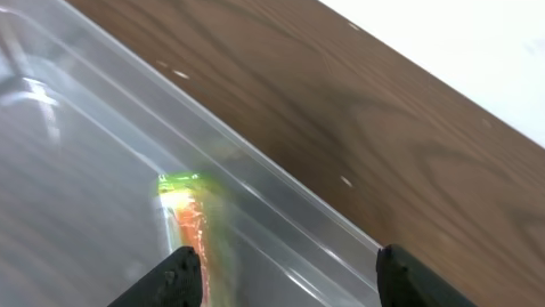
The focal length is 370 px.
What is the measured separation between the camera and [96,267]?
0.748 feet

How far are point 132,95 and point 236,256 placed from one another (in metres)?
0.125

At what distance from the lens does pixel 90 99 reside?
0.266 meters

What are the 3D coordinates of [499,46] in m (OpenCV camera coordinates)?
(0.208, -0.098, 0.323)

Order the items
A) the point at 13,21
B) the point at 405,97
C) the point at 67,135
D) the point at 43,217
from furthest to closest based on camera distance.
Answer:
the point at 405,97 > the point at 67,135 > the point at 43,217 > the point at 13,21

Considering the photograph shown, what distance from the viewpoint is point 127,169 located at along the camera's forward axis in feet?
0.837

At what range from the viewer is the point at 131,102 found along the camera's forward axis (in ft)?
0.812

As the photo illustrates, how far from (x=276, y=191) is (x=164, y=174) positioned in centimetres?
8.8

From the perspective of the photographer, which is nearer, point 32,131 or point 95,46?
point 95,46

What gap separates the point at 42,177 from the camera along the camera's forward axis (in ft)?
0.786

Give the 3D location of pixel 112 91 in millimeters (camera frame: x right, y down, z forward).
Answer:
(-108, -42, 251)

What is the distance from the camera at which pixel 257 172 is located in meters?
0.214

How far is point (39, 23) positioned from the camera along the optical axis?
21.0cm

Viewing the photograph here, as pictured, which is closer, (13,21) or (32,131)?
(13,21)

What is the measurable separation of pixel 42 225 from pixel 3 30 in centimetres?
11.6

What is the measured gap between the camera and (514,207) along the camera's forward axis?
1.106 ft

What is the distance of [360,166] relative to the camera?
30.9cm

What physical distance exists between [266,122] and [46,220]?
0.164 meters

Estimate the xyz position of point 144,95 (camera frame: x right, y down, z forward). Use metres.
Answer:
(-0.079, -0.036, 0.231)

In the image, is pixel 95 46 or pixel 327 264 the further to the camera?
pixel 327 264

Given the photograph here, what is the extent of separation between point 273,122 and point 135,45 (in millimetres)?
128

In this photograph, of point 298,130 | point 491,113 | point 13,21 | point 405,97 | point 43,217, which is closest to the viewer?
point 13,21
